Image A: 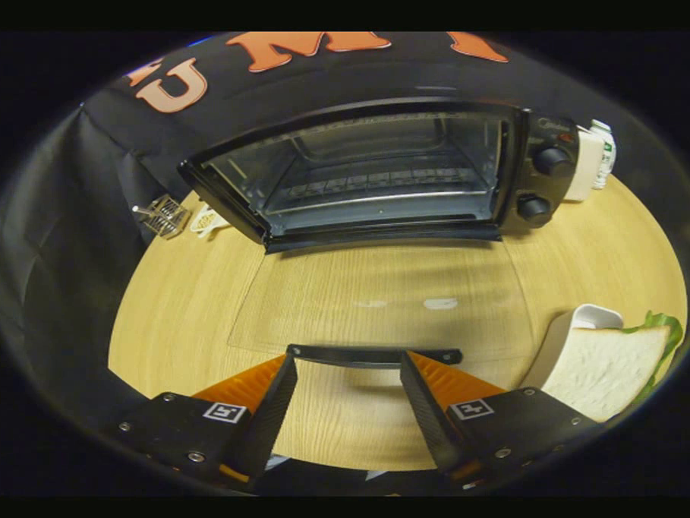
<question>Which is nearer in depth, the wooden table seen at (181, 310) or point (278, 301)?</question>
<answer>Point (278, 301).</answer>
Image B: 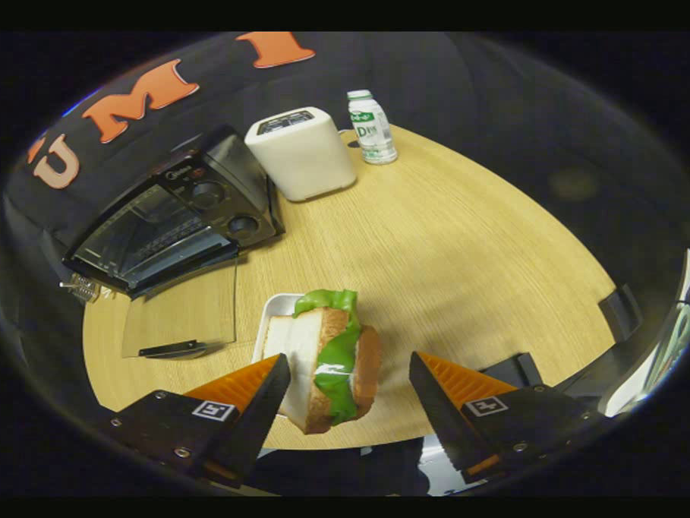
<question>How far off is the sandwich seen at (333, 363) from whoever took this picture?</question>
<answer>Approx. 121mm.</answer>
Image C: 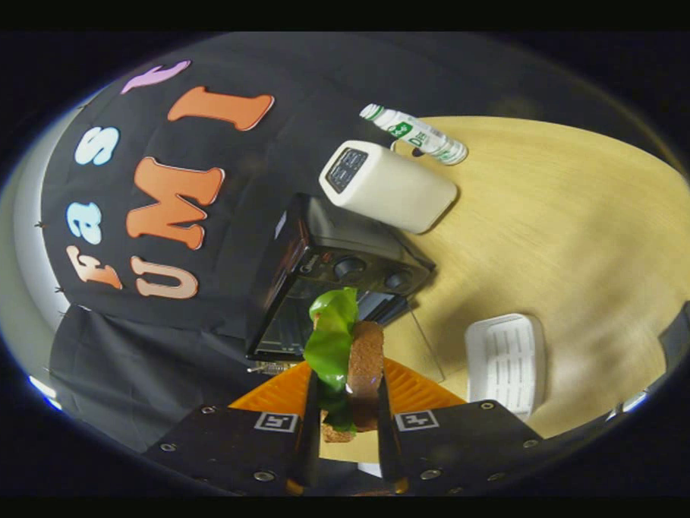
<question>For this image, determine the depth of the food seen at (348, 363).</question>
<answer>Approx. 116mm.</answer>
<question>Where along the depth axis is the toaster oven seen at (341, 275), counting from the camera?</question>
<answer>Approx. 293mm.</answer>
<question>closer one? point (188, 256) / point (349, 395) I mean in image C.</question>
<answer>Point (349, 395).</answer>
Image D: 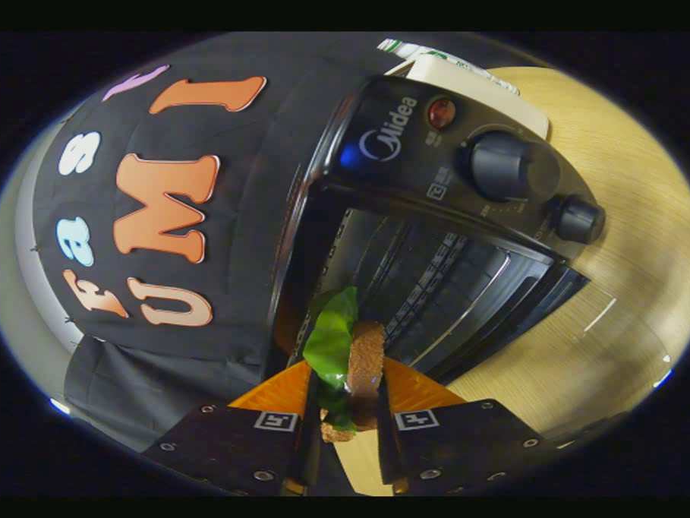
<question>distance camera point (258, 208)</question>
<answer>Approx. 557mm.</answer>
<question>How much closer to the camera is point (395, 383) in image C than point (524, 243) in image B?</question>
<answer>144mm.</answer>
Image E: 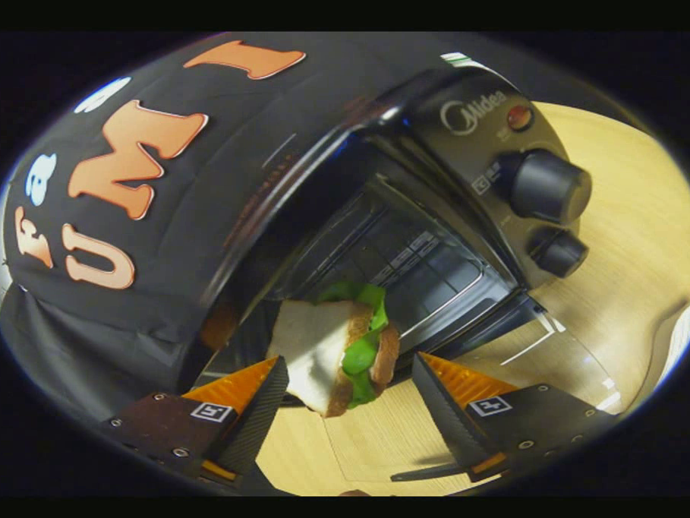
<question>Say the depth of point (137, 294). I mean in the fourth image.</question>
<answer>Approx. 585mm.</answer>
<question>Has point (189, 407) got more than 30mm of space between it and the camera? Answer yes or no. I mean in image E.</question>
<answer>Yes.</answer>
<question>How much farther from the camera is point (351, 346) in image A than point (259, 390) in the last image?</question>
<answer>135mm.</answer>
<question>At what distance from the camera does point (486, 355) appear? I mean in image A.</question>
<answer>Approx. 185mm.</answer>
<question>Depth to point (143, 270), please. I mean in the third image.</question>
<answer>Approx. 708mm.</answer>
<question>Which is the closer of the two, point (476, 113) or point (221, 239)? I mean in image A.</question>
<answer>Point (476, 113).</answer>
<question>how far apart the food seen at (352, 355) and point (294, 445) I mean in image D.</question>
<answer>Approx. 64mm.</answer>
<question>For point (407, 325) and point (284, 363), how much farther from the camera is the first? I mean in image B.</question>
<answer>Approx. 100mm.</answer>
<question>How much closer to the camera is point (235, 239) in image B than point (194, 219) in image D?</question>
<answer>204mm.</answer>
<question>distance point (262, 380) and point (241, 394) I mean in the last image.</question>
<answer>Approx. 18mm.</answer>
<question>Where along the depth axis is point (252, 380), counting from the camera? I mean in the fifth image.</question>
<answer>Approx. 107mm.</answer>
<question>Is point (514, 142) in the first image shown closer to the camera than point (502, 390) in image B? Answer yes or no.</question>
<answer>No.</answer>
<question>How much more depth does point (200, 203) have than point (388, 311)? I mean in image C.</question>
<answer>Approx. 274mm.</answer>
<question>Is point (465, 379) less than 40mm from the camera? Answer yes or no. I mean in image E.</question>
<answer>No.</answer>
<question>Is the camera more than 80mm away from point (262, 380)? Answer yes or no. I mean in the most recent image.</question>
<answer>Yes.</answer>
